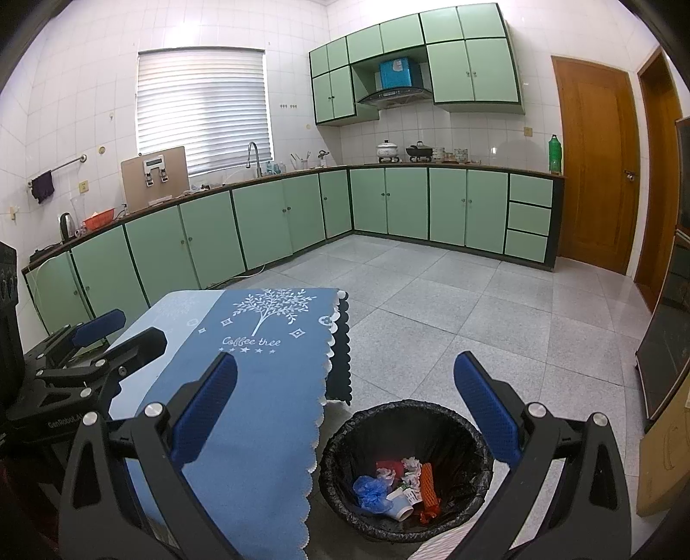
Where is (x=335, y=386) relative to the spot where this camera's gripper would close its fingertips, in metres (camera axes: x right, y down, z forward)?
(-0.036, 0.312, 0.709)

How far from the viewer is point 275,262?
7.778ft

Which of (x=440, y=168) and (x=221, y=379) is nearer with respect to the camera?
(x=221, y=379)

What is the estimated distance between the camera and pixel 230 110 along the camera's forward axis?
2000 millimetres

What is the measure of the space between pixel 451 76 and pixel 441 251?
5.240 feet

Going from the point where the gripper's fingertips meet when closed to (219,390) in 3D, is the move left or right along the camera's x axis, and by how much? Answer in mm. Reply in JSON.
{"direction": "left", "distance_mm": 54}

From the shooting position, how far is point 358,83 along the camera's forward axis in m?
2.274

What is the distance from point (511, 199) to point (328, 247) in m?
1.730

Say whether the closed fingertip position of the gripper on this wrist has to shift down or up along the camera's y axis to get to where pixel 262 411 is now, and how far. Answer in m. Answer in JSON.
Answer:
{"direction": "down", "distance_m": 0.154}

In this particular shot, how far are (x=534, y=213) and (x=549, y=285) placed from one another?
0.557m

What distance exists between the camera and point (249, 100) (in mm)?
2095

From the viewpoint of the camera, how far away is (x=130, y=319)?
1.380 metres

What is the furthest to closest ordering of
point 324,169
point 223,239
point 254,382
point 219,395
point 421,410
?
1. point 324,169
2. point 223,239
3. point 421,410
4. point 254,382
5. point 219,395

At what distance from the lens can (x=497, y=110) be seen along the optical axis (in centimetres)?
168.8

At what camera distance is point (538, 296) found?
1389 millimetres

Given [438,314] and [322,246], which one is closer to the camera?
[438,314]

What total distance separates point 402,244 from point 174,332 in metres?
2.229

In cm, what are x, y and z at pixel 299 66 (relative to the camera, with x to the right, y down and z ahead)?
(-55.4, -255.3, 233.0)

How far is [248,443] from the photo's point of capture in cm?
29.0

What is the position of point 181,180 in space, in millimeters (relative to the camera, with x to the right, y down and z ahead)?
(-1273, -786, 1644)

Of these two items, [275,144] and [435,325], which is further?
[275,144]

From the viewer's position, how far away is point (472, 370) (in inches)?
3.87

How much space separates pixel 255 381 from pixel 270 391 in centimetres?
3.7

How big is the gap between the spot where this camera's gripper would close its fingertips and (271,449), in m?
0.259

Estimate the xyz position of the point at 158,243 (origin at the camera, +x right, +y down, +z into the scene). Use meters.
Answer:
(-1.291, -0.267, 1.472)

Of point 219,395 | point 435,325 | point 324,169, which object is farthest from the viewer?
point 324,169

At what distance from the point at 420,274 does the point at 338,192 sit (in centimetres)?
132.3
